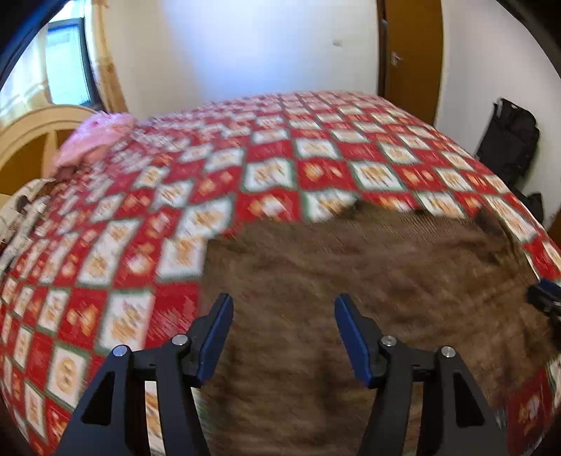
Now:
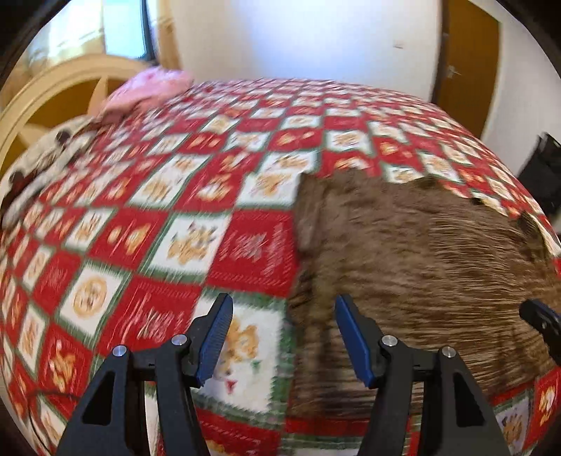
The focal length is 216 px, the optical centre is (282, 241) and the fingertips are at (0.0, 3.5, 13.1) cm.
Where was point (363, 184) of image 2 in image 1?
[265, 240]
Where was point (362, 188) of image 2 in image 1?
[263, 247]
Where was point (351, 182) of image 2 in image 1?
[250, 242]
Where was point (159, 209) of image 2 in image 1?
[100, 288]
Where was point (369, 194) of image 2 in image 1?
[271, 252]
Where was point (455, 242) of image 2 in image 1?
[381, 285]
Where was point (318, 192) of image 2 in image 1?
[217, 260]
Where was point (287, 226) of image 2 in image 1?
[196, 300]
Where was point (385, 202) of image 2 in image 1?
[291, 256]
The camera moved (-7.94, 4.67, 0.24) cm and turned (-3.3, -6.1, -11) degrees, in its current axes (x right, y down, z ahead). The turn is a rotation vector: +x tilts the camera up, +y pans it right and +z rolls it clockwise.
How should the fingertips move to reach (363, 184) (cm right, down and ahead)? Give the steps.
Match in image 1: (265, 240)
Lens distortion: too large to triangulate
Estimated depth ≈ 23.3 cm
Right of the camera ≈ 9.4 cm
Down from the camera ≈ -6.6 cm
Offset = (right, down, depth) - fingertips = (9.4, -6.6, 23.3) - (0.0, 3.5, 13.1) = (9.4, -10.1, 10.2) cm
If I closed now, would that point be between the fingertips? no
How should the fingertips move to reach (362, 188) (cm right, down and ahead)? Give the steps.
Match in image 1: (263, 247)
Lens distortion: small
Corrected for the turn = (263, 247) rotated by (3.3, 6.1, 11) degrees = (286, 233)
Disparity in x = 286 - 362 = -76 px
Pixels from centre = 286 - 282 = 4 px
Depth = (focal length · move right - pixels from centre · move ahead) / disparity = (216 · (-7.94) - 4 · 0.24) / (-76) = (-1715.04 - 0.96) / (-76) = -1716 / (-76) = 22.6 cm
Right of the camera ≈ 8.9 cm
Down from the camera ≈ -5.9 cm
Offset = (right, down, depth) - fingertips = (8.9, -5.9, 22.6) - (0.0, 3.5, 13.1) = (8.9, -9.4, 9.5) cm
If I closed now, would that point be between the fingertips? no
